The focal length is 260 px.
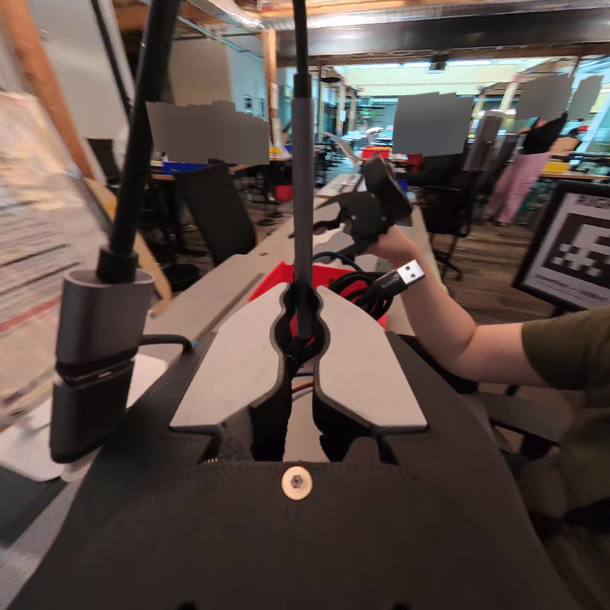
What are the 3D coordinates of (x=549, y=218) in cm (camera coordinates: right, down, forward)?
(64.7, -22.9, 67.7)

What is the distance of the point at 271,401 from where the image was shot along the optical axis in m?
0.070

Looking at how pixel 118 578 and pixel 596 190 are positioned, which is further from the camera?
pixel 596 190

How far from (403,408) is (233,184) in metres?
1.428

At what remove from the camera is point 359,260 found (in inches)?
38.09

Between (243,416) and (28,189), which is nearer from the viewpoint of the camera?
(243,416)

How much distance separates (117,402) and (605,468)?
0.515 meters

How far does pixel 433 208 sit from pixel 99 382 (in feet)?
7.712

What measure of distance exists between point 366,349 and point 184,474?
60 millimetres

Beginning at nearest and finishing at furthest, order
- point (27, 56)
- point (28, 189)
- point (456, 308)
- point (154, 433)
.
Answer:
point (154, 433) < point (28, 189) < point (456, 308) < point (27, 56)

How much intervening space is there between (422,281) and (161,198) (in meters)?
2.674

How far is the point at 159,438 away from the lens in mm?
61

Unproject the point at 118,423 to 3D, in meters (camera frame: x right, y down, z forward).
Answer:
(-0.054, 0.034, 0.075)

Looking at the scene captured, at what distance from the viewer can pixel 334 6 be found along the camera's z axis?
436.1 cm

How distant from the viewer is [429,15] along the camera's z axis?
13.641ft

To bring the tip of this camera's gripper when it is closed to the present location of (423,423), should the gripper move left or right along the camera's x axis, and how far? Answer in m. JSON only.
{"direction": "right", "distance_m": 0.030}

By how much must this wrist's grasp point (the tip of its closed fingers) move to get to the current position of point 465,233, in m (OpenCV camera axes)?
(1.241, -0.543, 1.829)

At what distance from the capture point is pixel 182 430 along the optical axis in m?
0.063

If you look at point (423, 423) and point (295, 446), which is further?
point (295, 446)

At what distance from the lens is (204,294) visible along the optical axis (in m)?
0.745

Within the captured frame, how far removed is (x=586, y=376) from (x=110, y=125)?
598.6cm

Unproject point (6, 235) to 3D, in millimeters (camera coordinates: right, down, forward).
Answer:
(-343, -79, 294)

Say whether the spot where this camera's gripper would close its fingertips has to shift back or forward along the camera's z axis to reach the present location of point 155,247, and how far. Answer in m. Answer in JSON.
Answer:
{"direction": "forward", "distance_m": 2.408}

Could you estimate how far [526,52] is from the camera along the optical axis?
4.603m

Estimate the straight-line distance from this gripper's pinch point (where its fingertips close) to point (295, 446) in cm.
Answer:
33.6

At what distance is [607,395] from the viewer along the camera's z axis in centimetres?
33.1

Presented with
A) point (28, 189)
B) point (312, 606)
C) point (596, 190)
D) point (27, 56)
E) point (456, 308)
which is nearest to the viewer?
point (312, 606)
